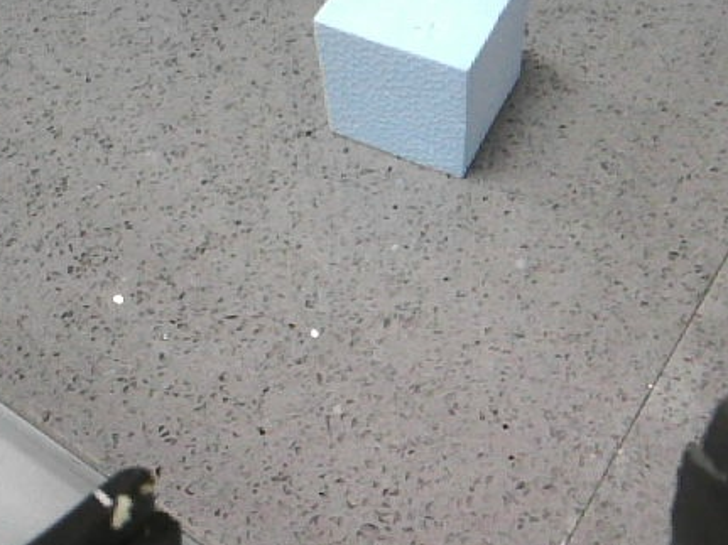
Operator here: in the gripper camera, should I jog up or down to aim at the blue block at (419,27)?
Direction: up.
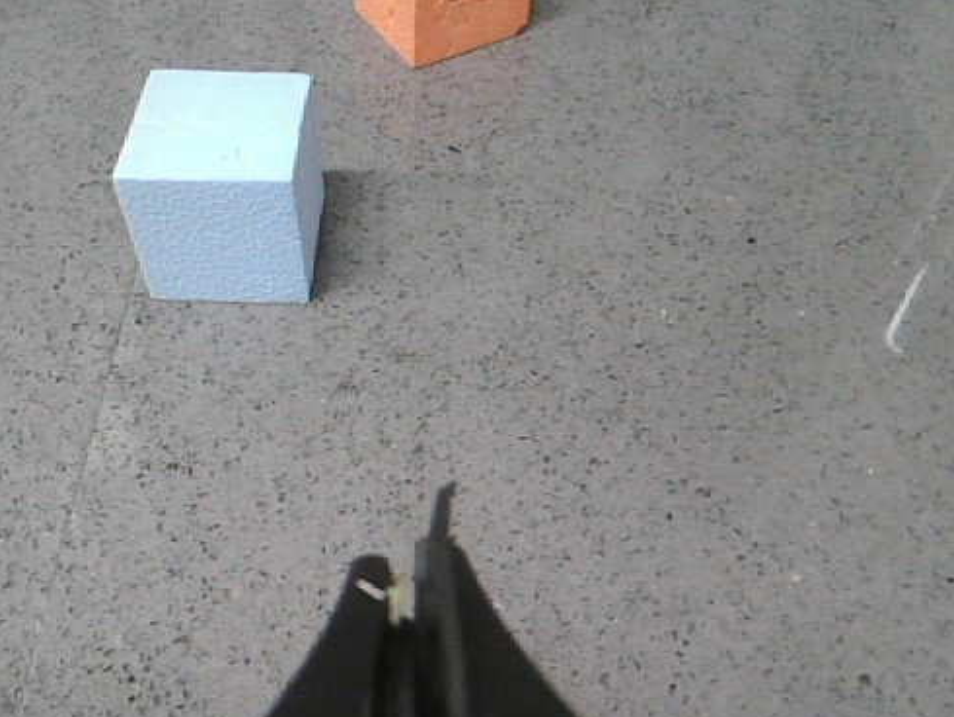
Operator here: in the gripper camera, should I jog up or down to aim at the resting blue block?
Direction: up.
